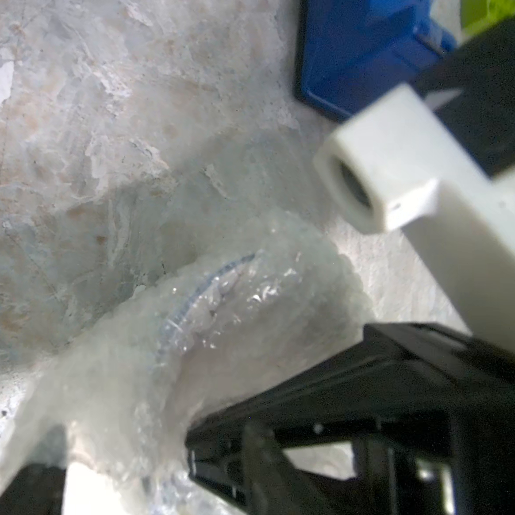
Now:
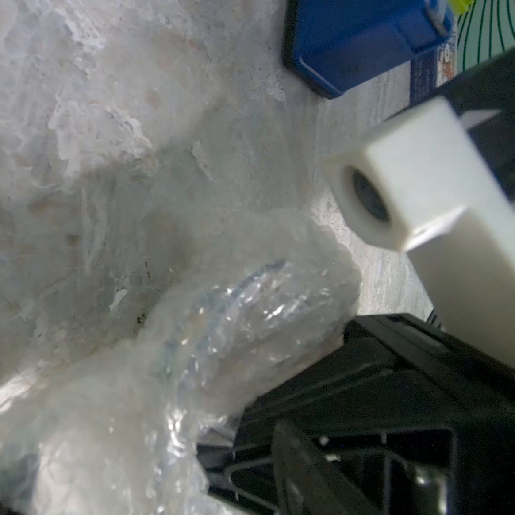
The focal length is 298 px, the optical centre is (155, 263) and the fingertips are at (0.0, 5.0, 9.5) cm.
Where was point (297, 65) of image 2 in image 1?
[307, 97]
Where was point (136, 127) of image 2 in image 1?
[155, 153]
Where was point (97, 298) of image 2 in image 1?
[119, 290]
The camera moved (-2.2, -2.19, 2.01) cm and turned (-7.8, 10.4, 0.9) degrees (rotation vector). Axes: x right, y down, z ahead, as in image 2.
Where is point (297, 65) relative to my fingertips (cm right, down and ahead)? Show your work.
Same point in image 1: (307, 97)
Lens distortion: small
With the camera's turn undone = (307, 97) rotated by (7.8, -10.4, -0.9) degrees = (251, 52)
Disparity in x = 251 - 297 = -46 px
Pixels from centre = 251 - 155 = 96 px
Depth = (focal length * move right - pixels from centre * move ahead) / disparity = (298 * (-2.2) - 96 * 2.01) / (-46) = (-655.6 - 192.96) / (-46) = -848.56 / (-46) = 18.4 cm
Right of the camera: about 8.9 cm
Down from the camera: about -11.5 cm
From the fingertips = (right, down, depth) - fingertips = (8.9, -11.5, 18.4) - (0.0, 5.0, 9.5) = (8.9, -16.5, 8.9) cm
Would closing now pinch that exact spot? no
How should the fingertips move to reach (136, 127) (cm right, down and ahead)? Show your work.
Same point in image 1: (155, 153)
Lens distortion: small
With the camera's turn undone = (155, 153) rotated by (7.8, -10.4, -0.9) degrees = (96, 102)
Disparity in x = 96 - 136 = -40 px
Pixels from centre = 96 - 155 = -59 px
Depth = (focal length * move right - pixels from centre * move ahead) / disparity = (298 * (-2.2) - (-59) * 2.01) / (-40) = (-655.6 - (-118.59)) / (-40) = -537.01 / (-40) = 13.4 cm
Right of the camera: about -0.9 cm
Down from the camera: about -5.7 cm
From the fingertips = (right, down, depth) - fingertips = (-0.9, -5.7, 13.4) - (0.0, 5.0, 9.5) = (-0.9, -10.7, 3.9) cm
Would closing now pinch that exact spot? no
